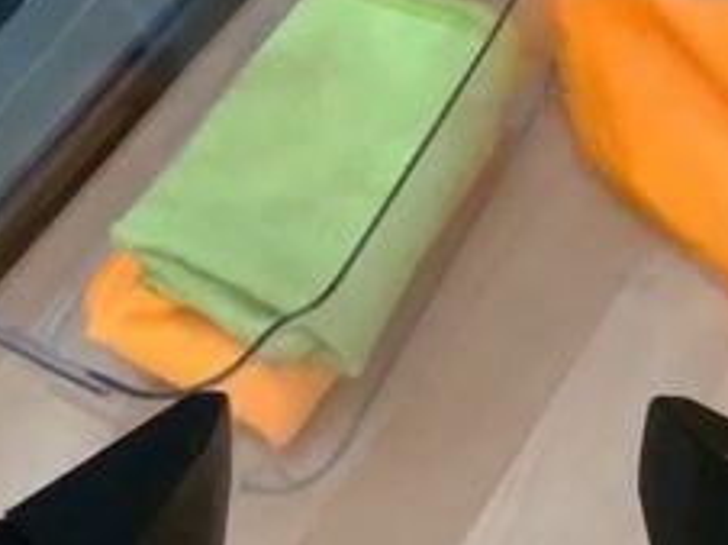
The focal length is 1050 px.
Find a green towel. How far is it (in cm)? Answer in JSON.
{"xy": [243, 230], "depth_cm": 37.8}
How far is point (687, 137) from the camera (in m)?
0.395
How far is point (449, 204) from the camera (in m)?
0.399
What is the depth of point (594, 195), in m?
0.414
